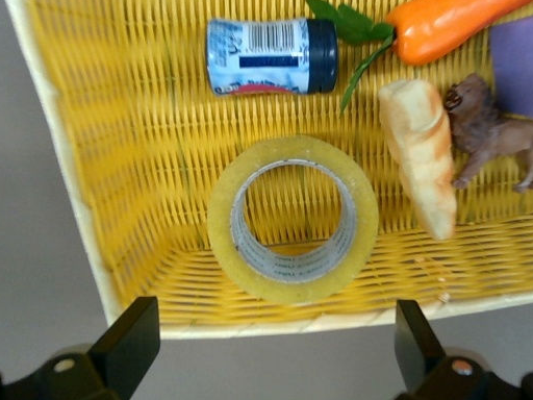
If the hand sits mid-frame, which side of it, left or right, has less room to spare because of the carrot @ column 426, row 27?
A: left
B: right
B: right
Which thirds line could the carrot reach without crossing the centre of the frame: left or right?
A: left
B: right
B: right
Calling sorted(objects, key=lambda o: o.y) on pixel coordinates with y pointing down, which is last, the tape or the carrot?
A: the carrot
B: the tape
B: the tape
